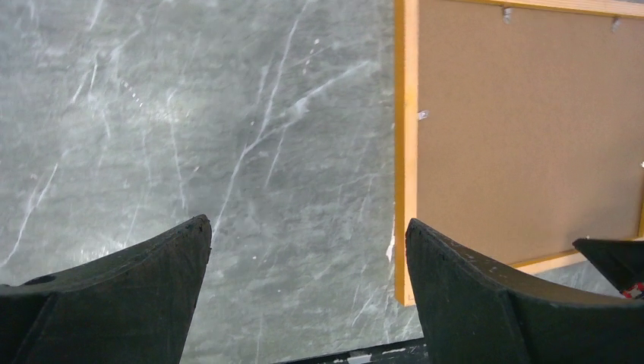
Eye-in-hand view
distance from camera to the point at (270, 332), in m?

It's roughly 0.330 metres from the lens.

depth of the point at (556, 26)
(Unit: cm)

Depth: 39.0 centimetres.

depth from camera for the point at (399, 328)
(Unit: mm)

It's about 385 millimetres away.

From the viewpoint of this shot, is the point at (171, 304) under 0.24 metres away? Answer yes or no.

yes

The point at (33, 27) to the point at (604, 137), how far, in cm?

My estimate is 63.6 centimetres.

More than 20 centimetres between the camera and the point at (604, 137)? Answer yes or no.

yes

